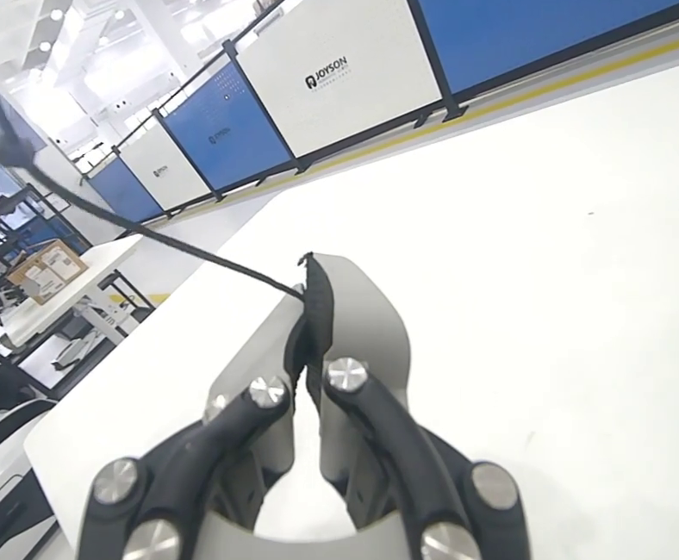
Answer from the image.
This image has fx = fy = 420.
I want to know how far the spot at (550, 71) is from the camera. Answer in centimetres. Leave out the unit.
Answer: 217.6
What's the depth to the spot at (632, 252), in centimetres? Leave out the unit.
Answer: 24.5
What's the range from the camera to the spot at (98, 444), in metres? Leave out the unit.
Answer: 0.375
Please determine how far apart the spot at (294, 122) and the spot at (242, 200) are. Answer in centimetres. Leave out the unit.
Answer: 84.3
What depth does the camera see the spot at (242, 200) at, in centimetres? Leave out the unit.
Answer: 349.3
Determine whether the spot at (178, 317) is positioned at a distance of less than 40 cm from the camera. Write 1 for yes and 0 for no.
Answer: 0
